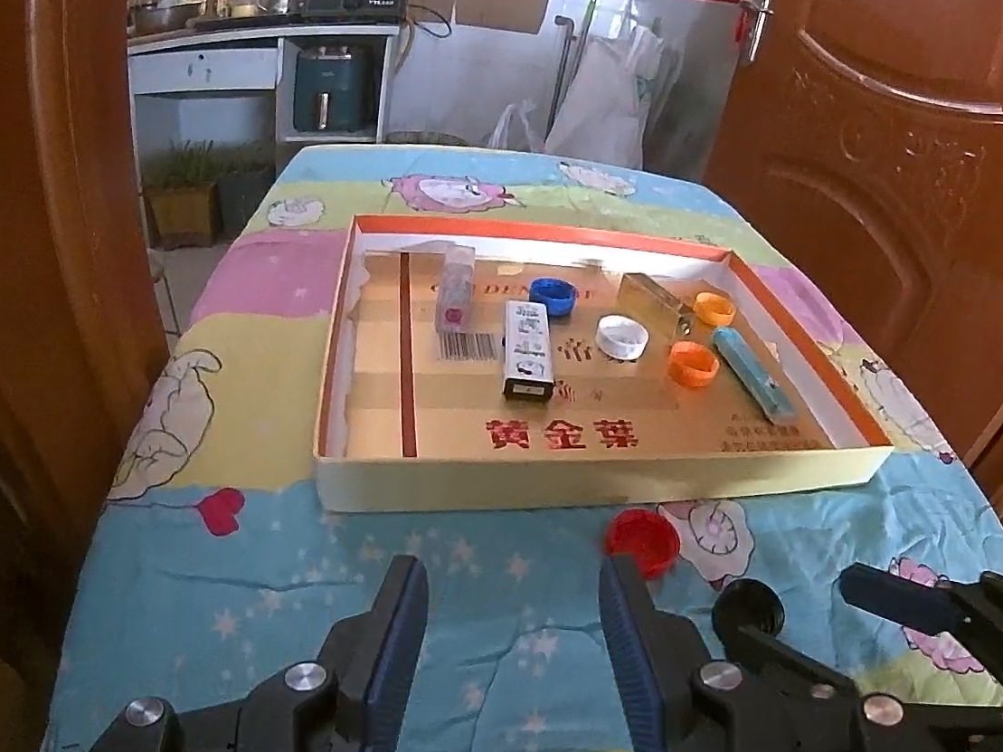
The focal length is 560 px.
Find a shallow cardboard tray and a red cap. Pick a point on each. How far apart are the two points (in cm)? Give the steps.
Shallow cardboard tray: at (614, 473), depth ≈ 22.8 cm
Red cap: at (643, 537), depth ≈ 22.7 cm
Gap in the image plane ≈ 3.0 cm
Depth gap = 22.8 - 22.7 = 0.1 cm
Distance = √(gap in the image plane² + depth gap²) = √(3.0² + 0.1²) = 3.0 cm
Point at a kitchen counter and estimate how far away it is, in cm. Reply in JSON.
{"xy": [252, 36], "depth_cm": 114.3}
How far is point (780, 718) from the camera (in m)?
0.07
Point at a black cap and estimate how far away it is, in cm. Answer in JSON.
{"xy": [750, 602], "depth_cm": 20.6}
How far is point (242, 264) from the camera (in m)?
0.34
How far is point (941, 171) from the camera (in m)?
0.52
